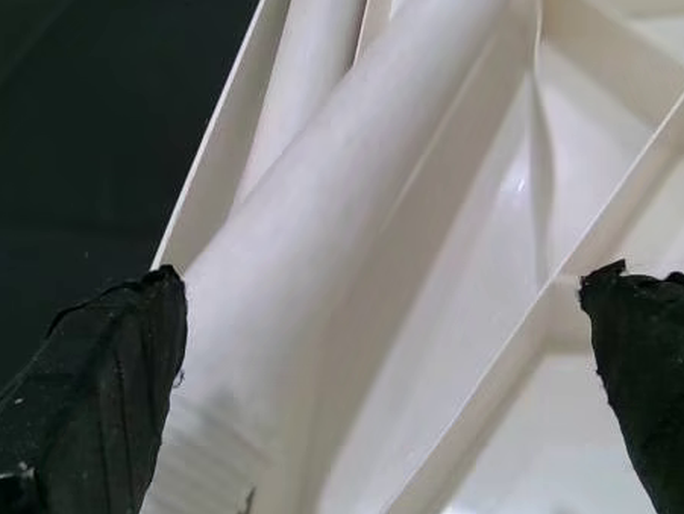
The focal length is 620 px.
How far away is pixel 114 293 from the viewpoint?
9.2 centimetres

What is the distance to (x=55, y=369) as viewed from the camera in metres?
0.071

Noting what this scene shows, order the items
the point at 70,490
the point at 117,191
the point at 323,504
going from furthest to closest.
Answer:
the point at 117,191, the point at 323,504, the point at 70,490

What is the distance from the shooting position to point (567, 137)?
23.0 cm

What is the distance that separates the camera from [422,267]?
21.0 cm

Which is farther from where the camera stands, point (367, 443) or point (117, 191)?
point (117, 191)

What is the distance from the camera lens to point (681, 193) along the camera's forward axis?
0.675 ft

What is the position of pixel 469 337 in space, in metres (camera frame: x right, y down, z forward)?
(0.040, 0.025, 0.196)

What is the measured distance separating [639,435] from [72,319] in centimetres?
8.0

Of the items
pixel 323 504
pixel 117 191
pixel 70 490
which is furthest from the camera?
pixel 117 191

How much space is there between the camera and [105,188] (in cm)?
32.5

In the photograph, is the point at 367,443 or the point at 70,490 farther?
the point at 367,443

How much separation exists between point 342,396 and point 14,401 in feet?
0.424

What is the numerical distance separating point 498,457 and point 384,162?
89mm

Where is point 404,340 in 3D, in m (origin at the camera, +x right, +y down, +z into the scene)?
(0.020, 0.026, 0.198)

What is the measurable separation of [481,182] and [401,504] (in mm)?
119

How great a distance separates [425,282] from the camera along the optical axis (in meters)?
0.208

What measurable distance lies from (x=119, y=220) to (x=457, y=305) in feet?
0.606

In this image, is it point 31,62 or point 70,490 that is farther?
point 31,62

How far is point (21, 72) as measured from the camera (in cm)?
43.0

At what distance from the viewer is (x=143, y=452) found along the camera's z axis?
0.278ft

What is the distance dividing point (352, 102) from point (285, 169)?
1.18 inches

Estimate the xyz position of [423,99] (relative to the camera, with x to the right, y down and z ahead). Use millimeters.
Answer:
(26, -50, 192)
